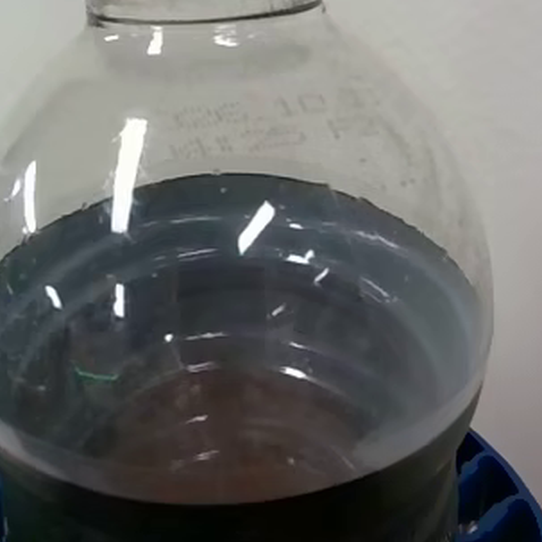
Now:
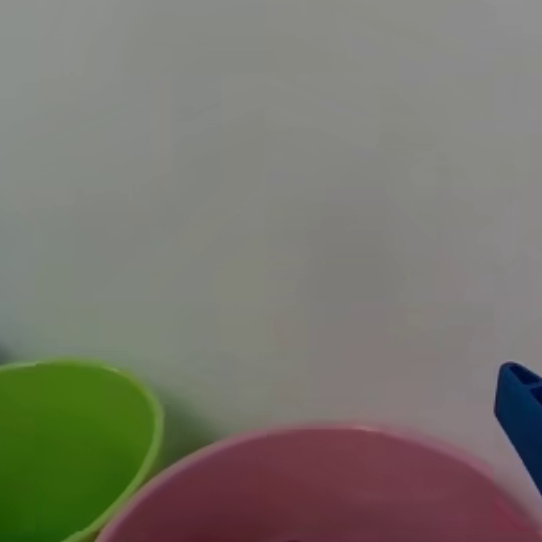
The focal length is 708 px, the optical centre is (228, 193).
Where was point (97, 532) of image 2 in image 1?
out of view
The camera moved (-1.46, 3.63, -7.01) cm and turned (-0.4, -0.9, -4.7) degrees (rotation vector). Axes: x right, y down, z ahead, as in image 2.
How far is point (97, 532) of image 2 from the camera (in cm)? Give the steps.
Same point in image 1: out of view, so can't triangulate
Depth ≈ 26.8 cm
